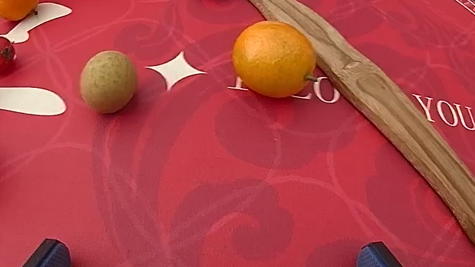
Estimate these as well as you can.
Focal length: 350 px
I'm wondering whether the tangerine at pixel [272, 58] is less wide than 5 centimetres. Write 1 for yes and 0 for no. 1
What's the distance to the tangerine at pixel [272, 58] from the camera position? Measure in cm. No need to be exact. Its depth is about 14 centimetres.
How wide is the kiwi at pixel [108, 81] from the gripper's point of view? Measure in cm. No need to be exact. About 3 centimetres across.
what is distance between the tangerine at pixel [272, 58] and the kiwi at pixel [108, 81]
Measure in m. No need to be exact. They're about 0.07 metres apart.
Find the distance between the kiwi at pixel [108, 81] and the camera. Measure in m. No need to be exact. 0.14 metres or so.
